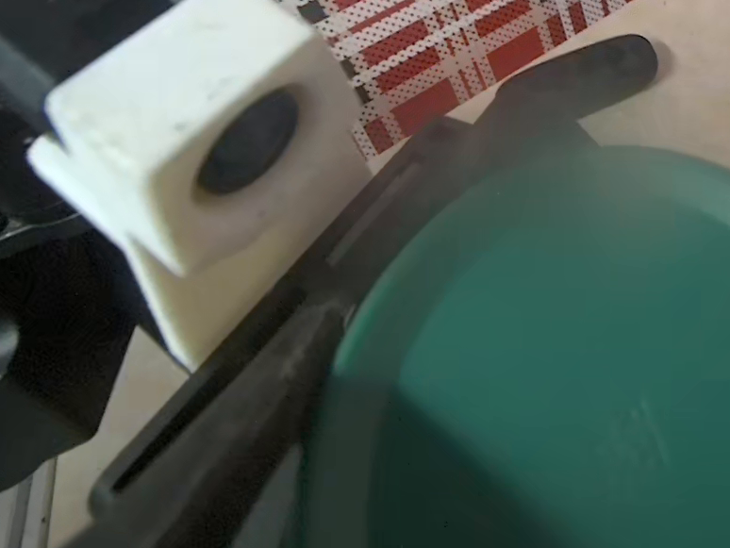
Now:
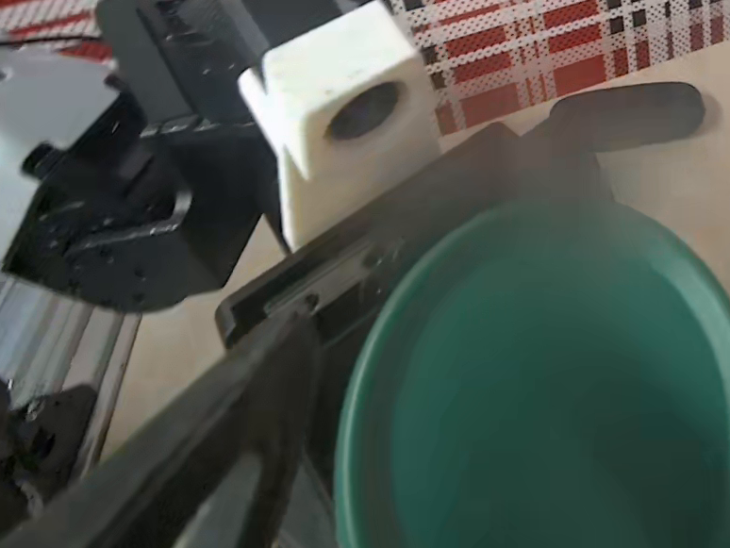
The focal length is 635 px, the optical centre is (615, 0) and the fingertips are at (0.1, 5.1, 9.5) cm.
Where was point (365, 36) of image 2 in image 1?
[222, 28]
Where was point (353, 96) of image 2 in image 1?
[224, 124]
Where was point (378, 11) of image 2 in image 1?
out of view
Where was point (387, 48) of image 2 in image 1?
[264, 37]
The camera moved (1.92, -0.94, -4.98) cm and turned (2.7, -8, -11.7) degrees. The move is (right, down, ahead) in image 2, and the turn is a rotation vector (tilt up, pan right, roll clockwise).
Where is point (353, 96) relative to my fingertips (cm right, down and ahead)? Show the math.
Match in image 1: (224, 124)
Lens distortion: small, but non-square pixels can throw off triangulation
Depth by eye ≈ 16.2 cm
Right of the camera = (x − centre x) × depth / focal length = (353 − 615) × 16.2 / 635 = -6.7 cm
Down from the camera = (y − centre y) × depth / focal length = (96 − 0) × 16.2 / 635 = 2.4 cm
From the fingertips = (right, down, depth) − fingertips = (-6.7, 2.4, 16.2) − (0.1, 5.1, 9.5) = (-6.8, -2.7, 6.7) cm
Would the fingertips close on that exact spot? no
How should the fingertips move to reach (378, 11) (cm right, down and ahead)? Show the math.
Match in image 1: out of view, so can't triangulate
Depth by eye ≈ 17.7 cm
Right of the camera = (x − centre x) × depth / focal length = (378 − 615) × 17.7 / 635 = -6.6 cm
Down from the camera = (y − centre y) × depth / focal length = (11 − 0) × 17.7 / 635 = 0.3 cm
From the fingertips = (right, down, depth) − fingertips = (-6.6, 0.3, 17.7) − (0.1, 5.1, 9.5) = (-6.7, -4.8, 8.2) cm
Would the fingertips close on that exact spot? no
